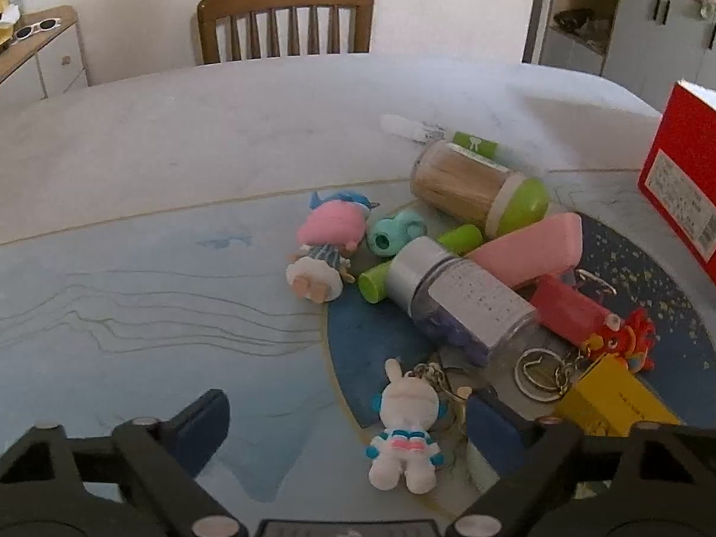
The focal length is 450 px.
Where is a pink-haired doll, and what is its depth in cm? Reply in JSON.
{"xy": [330, 235], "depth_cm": 23.5}
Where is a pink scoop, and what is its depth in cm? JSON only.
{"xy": [546, 245], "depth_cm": 20.2}
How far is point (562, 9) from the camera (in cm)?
236.6
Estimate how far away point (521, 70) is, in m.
0.532
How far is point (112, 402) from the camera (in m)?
0.186
